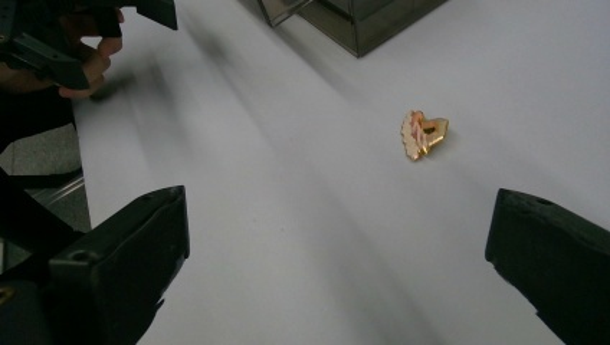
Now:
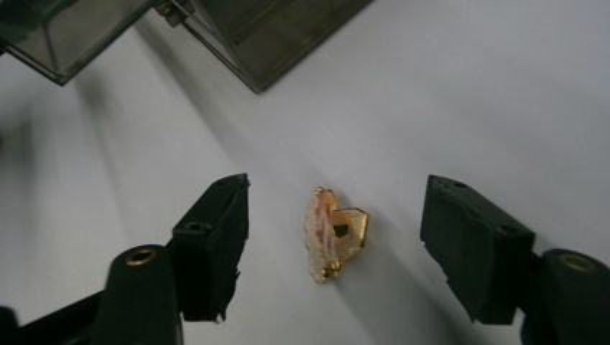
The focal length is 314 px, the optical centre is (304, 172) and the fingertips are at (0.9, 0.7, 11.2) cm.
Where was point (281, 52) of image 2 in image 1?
[375, 33]
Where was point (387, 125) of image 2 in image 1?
[453, 81]
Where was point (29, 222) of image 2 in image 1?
[178, 129]
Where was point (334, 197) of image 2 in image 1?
[423, 115]
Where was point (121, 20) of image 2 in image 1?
out of view
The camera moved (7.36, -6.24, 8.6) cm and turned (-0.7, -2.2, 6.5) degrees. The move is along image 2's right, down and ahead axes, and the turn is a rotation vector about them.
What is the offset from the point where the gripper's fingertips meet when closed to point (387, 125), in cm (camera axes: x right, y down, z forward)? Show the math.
In image 1: (453, 81)
Lens distortion: small
Corrected for the turn = (453, 81) rotated by (0.7, 2.2, -6.5) degrees = (457, 58)
Shift in x = 457 - 387 = 70 px
Pixels from centre = 457 - 304 = 153 px
Depth = (focal length × move right - pixels from centre × move ahead) / shift = (314 × 7.36 - 153 × 8.6) / 70 = (2311.04 - 1315.8) / 70 = 995.24 / 70 = 14.2 cm
Right of the camera = (x - centre x) × depth / focal length = (387 - 304) × 14.2 / 314 = 3.8 cm
Down from the camera = (y - centre y) × depth / focal length = (125 - 172) × 14.2 / 314 = -2.1 cm
From the fingertips = (right, down, depth) - fingertips = (3.8, -2.1, 14.2) - (0.9, 0.7, 11.2) = (2.9, -2.8, 3.0) cm
Between the fingers? no
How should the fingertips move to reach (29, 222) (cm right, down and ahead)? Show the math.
In image 1: (178, 129)
Lens distortion: small
Corrected for the turn = (178, 129) rotated by (0.7, 2.2, -6.5) degrees = (187, 139)
Shift in x = 187 - 29 = 158 px
Pixels from centre = 187 - 304 = -117 px
Depth = (focal length × move right - pixels from centre × move ahead) / shift = (314 × 7.36 - (-117) × 8.6) / 158 = (2311.04 - (-1006.2)) / 158 = 3317.24 / 158 = 21.0 cm
Right of the camera ≈ -18.6 cm
Down from the camera ≈ 3.4 cm
From the fingertips = (right, down, depth) - fingertips = (-18.6, 3.4, 21.0) - (0.9, 0.7, 11.2) = (-19.5, 2.7, 9.8) cm
Between the fingers? no
